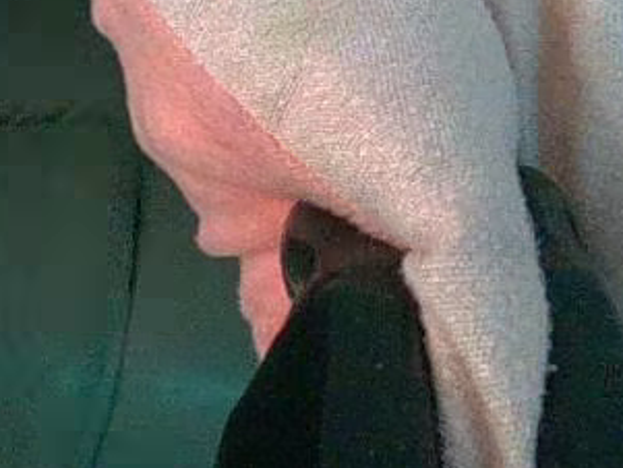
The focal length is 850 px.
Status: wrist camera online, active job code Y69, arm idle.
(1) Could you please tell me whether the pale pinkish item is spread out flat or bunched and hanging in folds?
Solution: Bunched, hanging in folds
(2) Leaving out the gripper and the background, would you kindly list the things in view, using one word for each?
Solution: Cloth
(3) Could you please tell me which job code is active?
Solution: Y69
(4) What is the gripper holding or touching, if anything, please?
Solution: A pale pinkish cloth
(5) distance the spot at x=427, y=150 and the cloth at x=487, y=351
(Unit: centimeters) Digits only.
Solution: 1.8
